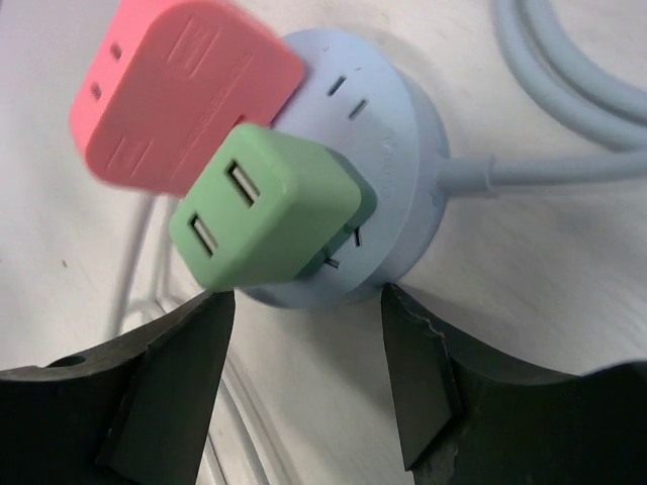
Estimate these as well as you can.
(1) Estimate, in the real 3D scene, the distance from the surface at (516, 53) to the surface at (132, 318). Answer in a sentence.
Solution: Between the surface at (516, 53) and the surface at (132, 318), the distance is 24 cm.
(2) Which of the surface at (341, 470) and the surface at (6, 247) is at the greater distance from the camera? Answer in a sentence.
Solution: From the camera's viewpoint, the farther of the surface at (341, 470) and the surface at (6, 247) is the surface at (6, 247).
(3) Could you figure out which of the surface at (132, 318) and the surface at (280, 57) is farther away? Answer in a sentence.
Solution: Looking at the surface at (132, 318) and the surface at (280, 57), the one further back is the surface at (132, 318).
